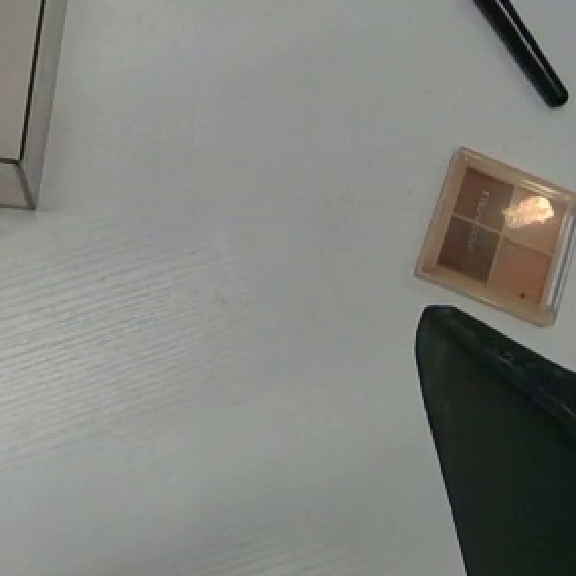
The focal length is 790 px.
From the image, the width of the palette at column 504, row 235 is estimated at 6.9 cm.
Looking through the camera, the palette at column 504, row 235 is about 37.4 cm away.
